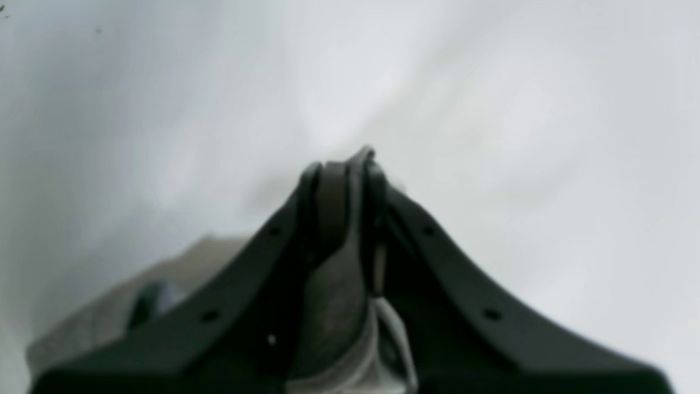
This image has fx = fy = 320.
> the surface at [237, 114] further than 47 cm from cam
No
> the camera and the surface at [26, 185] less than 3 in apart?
No
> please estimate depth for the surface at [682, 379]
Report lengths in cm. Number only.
22.3
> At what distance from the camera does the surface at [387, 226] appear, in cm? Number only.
9.2
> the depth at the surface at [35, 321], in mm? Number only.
168
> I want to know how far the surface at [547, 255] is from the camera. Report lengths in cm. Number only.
21.5
